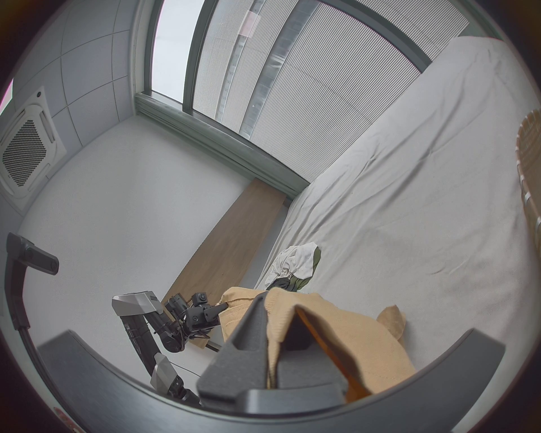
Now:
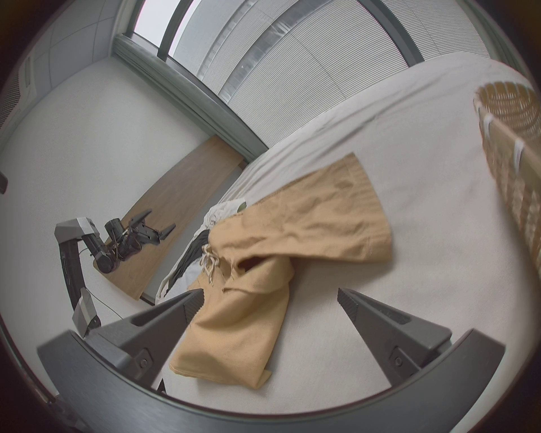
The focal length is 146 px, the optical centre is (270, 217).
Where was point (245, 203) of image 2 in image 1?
[318, 248]
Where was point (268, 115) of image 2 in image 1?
[303, 151]
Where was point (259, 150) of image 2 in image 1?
[300, 186]
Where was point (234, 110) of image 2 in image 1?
[269, 152]
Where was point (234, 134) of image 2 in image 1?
[274, 175]
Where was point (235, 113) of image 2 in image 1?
[270, 154]
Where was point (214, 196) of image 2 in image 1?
[267, 238]
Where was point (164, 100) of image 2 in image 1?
[200, 153]
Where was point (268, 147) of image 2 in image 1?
[308, 181]
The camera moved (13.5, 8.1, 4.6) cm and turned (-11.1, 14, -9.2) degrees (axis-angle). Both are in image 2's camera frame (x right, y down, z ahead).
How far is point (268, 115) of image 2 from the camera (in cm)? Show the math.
In image 1: (303, 151)
Lens distortion: too large to triangulate
Depth by eye ≈ 109.2 cm
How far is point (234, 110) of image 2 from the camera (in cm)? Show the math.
In image 1: (269, 152)
Lens distortion: too large to triangulate
Depth by eye ≈ 116.0 cm
